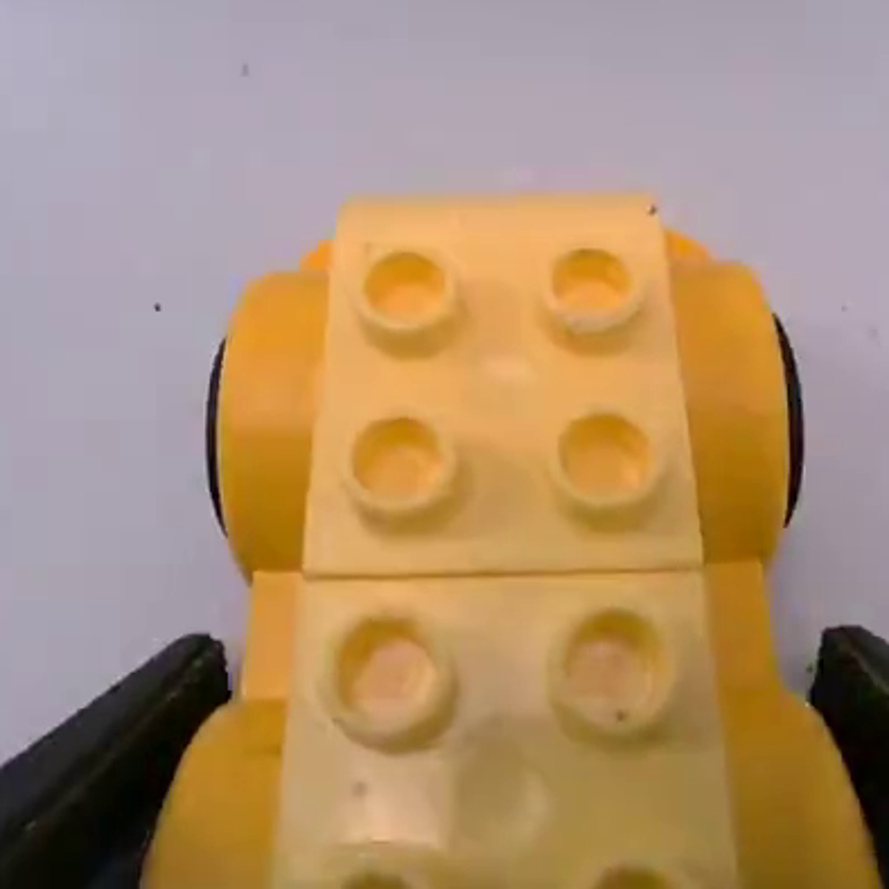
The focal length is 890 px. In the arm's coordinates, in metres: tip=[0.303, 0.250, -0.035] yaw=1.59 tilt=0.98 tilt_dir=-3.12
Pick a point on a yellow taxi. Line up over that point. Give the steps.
Yellow taxi: at (506, 402)
Where the gripper would land: (525, 682)
Gap right in the image ≈ -0.002 m
Gap up in the image ≈ 0.016 m
Image right, in the arm's axes = (cos(yaw), sin(yaw)) = (cos(1.59), sin(1.59)) = (-0.019, 1.000)
Image up, in the arm's axes = (-sin(yaw), cos(yaw)) = (-1.000, -0.019)
Move = gap right × image right + gap up × image up = -0.002 × (-0.019, 1.000) + 0.016 × (-1.000, -0.019) = (-0.016, -0.002) m
Goal = tip + move = (0.303, 0.250) + (-0.016, -0.002) = (0.287, 0.248) m
Distance to move = √((-0.016)² + (-0.002)²) = 0.016 m
Already lined up (within 0.02 m)? 0.016 < 0.02, so yes
